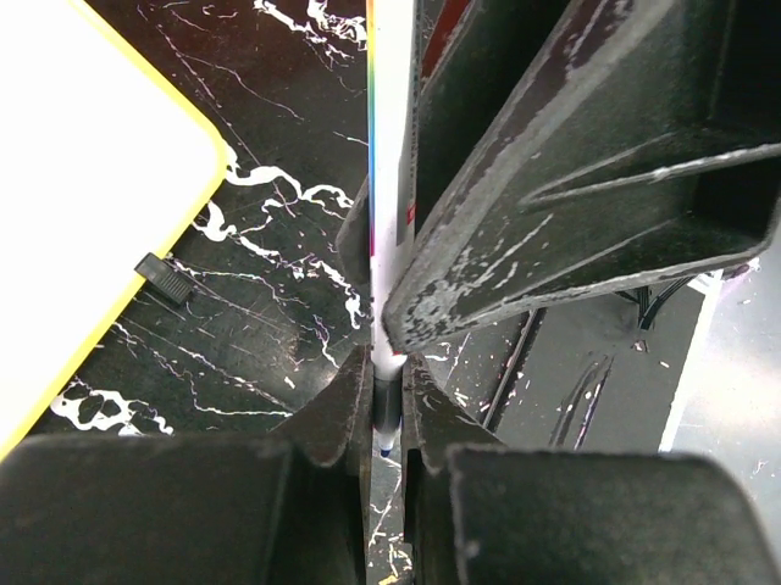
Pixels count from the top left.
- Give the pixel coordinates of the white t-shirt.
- I'd need a view that shows the white t-shirt, and this one doesn't.
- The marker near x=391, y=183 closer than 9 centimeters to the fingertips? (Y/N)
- Y
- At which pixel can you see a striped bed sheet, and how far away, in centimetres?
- I can't see the striped bed sheet here.
